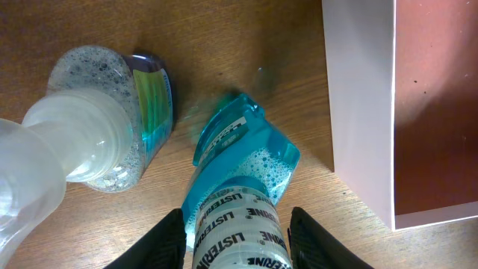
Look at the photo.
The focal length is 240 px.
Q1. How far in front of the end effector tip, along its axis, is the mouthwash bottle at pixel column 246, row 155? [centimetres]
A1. 2.5

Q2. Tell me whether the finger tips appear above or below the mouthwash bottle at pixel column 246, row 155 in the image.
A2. below

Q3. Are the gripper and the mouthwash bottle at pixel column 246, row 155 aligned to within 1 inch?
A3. yep

